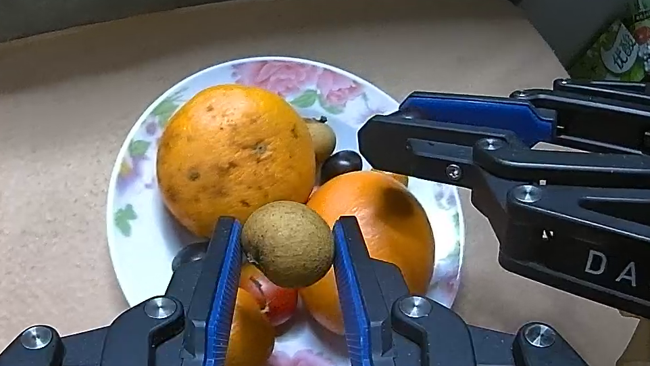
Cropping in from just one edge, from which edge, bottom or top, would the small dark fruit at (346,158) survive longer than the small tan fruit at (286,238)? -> bottom
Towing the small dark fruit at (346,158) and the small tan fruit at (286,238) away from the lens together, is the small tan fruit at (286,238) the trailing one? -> yes
